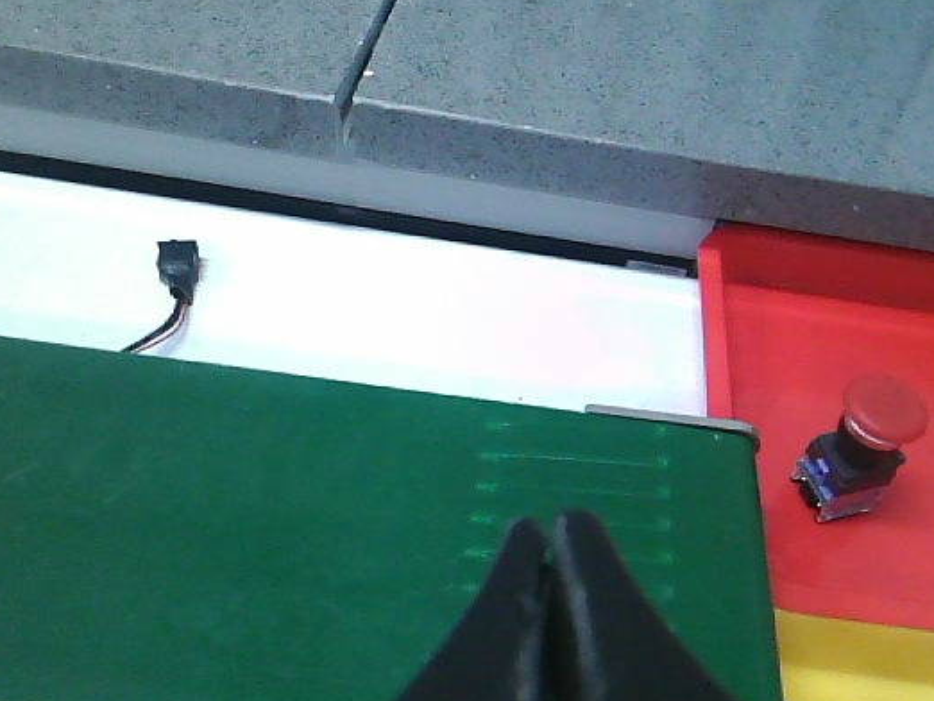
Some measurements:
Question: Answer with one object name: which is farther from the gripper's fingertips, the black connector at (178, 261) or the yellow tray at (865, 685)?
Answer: black connector

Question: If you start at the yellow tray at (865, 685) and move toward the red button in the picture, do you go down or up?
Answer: up

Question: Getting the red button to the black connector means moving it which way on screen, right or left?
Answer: left

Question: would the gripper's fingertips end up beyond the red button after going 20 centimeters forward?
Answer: no

